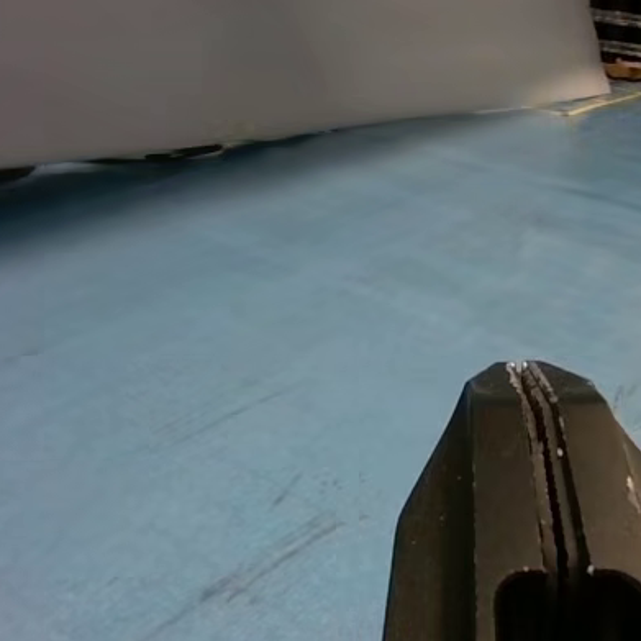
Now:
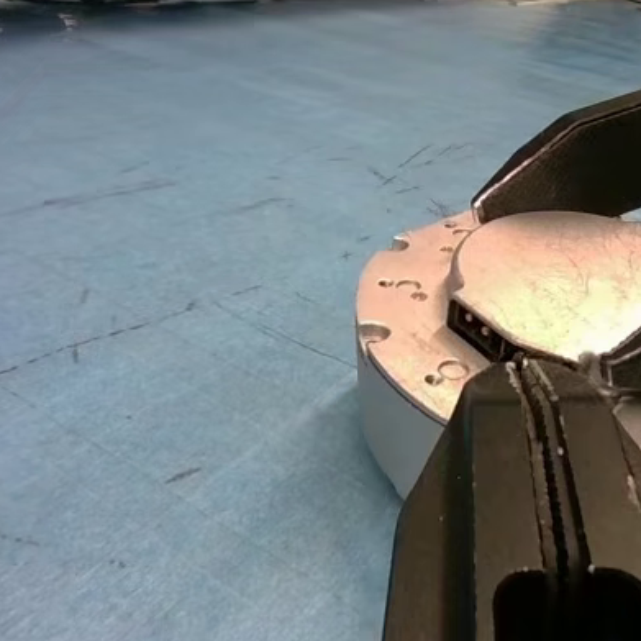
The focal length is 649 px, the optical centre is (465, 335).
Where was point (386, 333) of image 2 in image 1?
out of view
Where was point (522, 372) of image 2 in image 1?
on the gripper
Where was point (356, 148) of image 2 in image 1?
hidden
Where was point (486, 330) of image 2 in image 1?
out of view
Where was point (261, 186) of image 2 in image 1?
hidden
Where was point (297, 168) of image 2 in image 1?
hidden
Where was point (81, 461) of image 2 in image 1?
out of view
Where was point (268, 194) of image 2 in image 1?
hidden
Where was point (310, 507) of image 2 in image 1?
out of view
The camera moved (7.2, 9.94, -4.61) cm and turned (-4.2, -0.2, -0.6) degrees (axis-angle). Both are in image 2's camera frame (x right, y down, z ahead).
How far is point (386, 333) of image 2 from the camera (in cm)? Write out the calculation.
In image 1: out of view, so can't triangulate
Depth by eye ~ 12.3 cm
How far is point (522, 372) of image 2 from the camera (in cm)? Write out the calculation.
In image 1: it moves with the camera, so can't triangulate
Depth by eye ~ 9.4 cm
